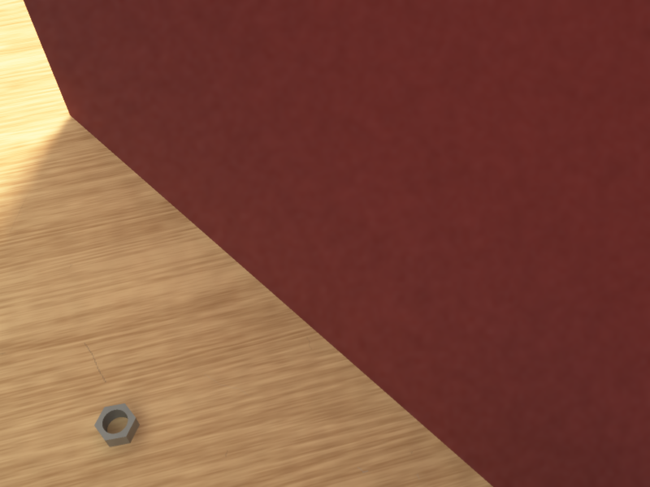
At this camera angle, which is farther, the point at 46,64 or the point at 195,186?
the point at 46,64

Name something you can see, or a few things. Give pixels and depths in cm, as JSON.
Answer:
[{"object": "nut", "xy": [112, 415], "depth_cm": 20.4}]

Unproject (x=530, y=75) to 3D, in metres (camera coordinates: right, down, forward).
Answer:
(0.027, -0.022, 0.099)

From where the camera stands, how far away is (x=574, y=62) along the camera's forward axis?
9.3 cm

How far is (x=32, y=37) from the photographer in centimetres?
30.3

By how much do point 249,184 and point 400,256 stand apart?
0.175 feet

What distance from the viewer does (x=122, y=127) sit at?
0.24 m

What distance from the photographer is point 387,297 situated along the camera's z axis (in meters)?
0.17

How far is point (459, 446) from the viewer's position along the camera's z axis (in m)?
0.19

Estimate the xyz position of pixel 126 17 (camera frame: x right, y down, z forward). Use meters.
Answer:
(-0.049, -0.056, 0.185)

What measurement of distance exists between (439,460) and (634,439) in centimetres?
7.3

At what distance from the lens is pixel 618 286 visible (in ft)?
0.37

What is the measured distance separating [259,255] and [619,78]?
0.14 meters

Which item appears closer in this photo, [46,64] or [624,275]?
[624,275]

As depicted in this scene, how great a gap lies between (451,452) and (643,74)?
0.14m

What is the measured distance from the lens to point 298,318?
22.4 cm

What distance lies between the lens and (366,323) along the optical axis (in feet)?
0.62

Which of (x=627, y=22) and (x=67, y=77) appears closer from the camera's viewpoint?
(x=627, y=22)
